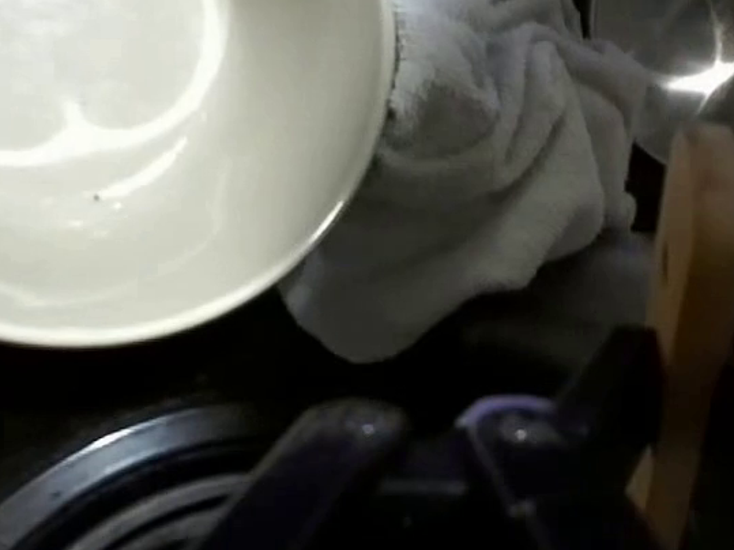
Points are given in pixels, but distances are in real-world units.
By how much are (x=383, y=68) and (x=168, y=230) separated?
85 millimetres

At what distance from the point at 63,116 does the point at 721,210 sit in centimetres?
23.1

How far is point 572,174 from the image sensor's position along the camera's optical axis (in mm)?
303

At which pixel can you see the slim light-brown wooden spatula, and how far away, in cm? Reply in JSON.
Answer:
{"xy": [700, 282], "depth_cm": 13.3}

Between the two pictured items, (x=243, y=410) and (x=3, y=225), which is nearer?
(x=3, y=225)

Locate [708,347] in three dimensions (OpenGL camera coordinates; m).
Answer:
(0.049, -0.010, -0.138)

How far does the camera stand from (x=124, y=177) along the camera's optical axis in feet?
1.048

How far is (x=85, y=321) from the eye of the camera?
254 mm

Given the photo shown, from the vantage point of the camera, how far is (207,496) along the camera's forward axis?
35.3 centimetres

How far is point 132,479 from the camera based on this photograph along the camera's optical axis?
0.347 m

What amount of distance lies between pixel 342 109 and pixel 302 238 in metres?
0.041

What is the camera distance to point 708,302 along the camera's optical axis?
13.4cm

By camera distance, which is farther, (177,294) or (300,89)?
(300,89)

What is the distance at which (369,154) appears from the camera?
27.4 cm

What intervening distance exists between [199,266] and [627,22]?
223 millimetres

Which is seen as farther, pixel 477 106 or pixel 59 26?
pixel 59 26

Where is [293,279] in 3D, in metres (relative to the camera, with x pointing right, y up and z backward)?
(-0.025, -0.002, -0.354)

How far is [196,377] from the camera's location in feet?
1.161
